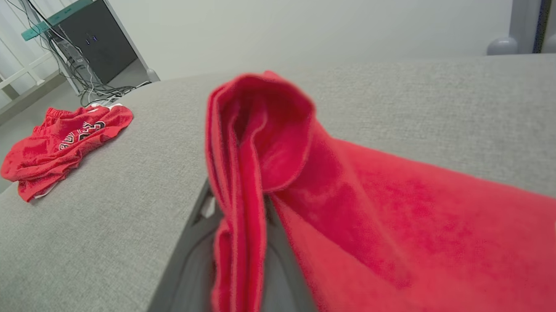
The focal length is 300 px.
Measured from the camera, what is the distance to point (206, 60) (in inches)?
33.90

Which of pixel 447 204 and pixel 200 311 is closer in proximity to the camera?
pixel 200 311

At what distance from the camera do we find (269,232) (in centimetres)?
7.6

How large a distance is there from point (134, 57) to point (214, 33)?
5.314 ft

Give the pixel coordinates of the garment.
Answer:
(250,128)

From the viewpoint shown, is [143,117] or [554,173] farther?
[143,117]

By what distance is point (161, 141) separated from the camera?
329 millimetres

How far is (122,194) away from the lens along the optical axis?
27.1 cm

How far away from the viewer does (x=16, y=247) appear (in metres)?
0.27

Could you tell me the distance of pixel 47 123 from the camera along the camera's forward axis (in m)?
0.48

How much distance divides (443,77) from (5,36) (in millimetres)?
3199

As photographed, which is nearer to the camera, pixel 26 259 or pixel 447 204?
pixel 447 204

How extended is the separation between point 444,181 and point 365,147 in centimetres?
6.0

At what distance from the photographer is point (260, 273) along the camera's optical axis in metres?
0.07

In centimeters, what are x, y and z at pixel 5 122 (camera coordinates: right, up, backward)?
(-227.9, 28.6, -218.8)

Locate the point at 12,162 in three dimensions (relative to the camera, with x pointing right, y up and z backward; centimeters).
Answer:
(-38.7, -0.8, -38.2)

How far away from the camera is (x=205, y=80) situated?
1.538ft

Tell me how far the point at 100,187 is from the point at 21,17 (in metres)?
3.02
